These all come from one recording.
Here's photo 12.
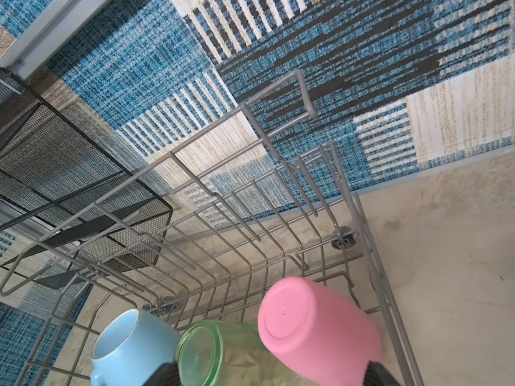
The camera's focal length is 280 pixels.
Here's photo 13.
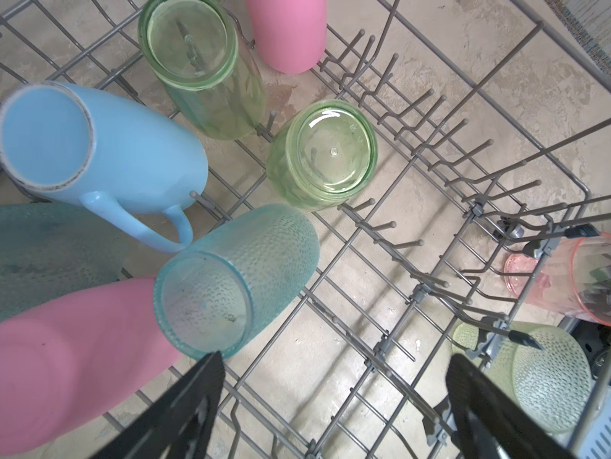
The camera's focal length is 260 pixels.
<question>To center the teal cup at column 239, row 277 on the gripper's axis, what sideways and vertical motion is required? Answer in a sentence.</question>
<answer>For a straight-on approach to the teal cup at column 239, row 277, shift the end effector 46 mm left and 6 mm up.</answer>
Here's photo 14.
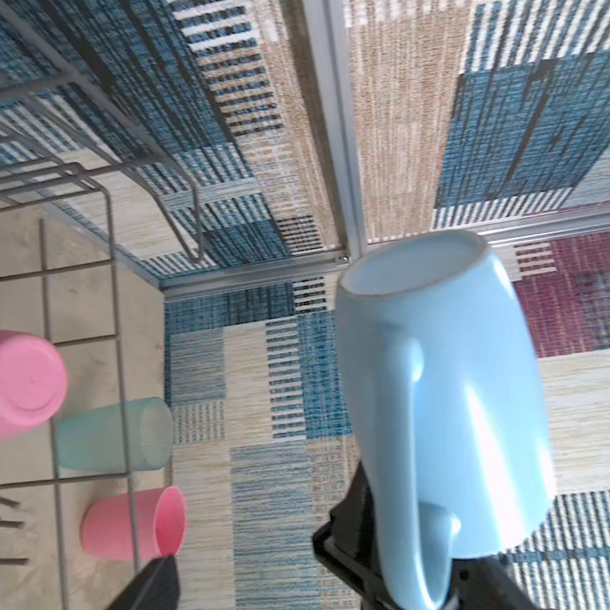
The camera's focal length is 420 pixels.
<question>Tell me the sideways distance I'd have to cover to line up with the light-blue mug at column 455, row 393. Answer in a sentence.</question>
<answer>Lining my fingers up with the light-blue mug at column 455, row 393 takes a sideways move of 46 mm right.</answer>
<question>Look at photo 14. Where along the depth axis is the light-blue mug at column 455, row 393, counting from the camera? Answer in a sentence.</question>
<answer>The light-blue mug at column 455, row 393 lies at roughly 140 mm from the camera.</answer>
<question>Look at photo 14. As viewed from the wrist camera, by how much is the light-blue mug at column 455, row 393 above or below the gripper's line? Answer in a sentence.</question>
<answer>On the wrist cam picture, the light-blue mug at column 455, row 393 is away from where the fingers aim, vertically, by 10 mm up.</answer>
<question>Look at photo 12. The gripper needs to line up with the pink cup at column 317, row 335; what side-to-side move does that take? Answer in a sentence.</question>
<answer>In the left-right direction, the pink cup at column 317, row 335 is displaced from the claw by 36 mm right.</answer>
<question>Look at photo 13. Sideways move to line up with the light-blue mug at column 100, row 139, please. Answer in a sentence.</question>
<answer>The off-center distance of the light-blue mug at column 100, row 139 from the gripper centerline is 131 mm left.</answer>
